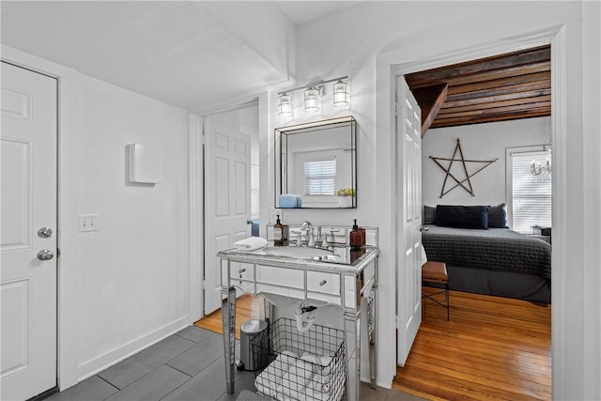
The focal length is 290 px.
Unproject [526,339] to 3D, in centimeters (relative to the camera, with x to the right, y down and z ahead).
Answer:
(189, 117, 242)

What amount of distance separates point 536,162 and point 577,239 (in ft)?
14.0

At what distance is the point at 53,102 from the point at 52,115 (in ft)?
0.28

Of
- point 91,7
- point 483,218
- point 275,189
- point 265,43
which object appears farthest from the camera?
point 483,218

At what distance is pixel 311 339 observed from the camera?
80.8 inches

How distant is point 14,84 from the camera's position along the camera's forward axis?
1624 mm

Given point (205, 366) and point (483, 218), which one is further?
point (483, 218)

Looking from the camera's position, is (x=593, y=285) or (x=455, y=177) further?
(x=455, y=177)

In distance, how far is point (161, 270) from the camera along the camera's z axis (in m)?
2.52

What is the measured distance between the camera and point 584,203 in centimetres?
138

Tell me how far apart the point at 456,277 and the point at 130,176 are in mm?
3685

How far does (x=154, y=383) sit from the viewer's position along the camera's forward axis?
6.16ft

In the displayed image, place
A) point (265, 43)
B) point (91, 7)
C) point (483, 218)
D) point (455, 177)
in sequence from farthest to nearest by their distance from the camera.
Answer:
point (455, 177) → point (483, 218) → point (265, 43) → point (91, 7)

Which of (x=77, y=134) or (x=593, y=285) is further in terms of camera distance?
(x=77, y=134)

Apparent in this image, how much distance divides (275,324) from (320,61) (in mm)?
2011

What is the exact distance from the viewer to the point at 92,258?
2014 mm

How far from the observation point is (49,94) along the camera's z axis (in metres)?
1.77

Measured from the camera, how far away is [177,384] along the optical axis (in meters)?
1.87

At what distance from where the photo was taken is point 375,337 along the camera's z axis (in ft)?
6.09

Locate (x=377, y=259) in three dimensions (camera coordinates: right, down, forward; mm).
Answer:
(496, 384, 1875)

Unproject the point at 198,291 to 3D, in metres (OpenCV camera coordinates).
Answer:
(-0.99, 0.89, 2.82)

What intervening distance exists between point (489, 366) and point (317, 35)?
2690 millimetres

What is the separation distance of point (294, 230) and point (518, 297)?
2891 millimetres
